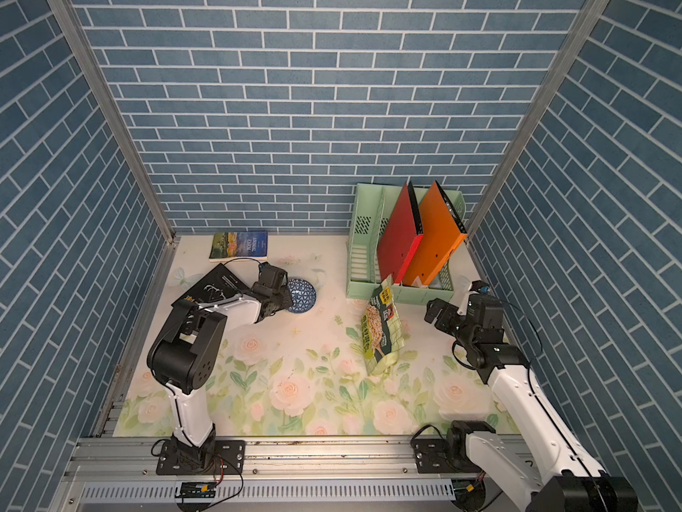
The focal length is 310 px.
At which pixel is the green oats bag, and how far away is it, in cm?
(382, 341), 81.0 cm
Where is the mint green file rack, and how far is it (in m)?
(372, 205), 1.064 m
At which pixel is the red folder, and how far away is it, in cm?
(398, 245), 83.2 cm
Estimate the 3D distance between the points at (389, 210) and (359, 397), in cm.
59.1
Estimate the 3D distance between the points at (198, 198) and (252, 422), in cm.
76.4
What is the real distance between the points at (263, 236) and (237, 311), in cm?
62.6
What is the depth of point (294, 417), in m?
0.812
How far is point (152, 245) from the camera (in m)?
1.148
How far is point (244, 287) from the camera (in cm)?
105.3
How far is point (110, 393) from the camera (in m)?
0.893
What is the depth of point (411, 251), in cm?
84.9
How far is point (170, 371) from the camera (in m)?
0.500
